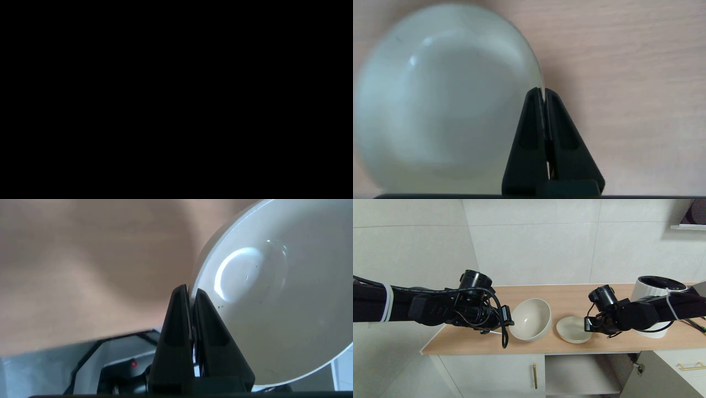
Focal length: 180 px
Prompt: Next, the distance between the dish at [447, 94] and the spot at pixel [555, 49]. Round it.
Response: Close to 4 in.

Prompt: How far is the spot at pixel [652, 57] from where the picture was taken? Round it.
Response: Roughly 6 in from the viewpoint.

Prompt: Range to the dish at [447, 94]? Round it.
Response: That's 6 in.

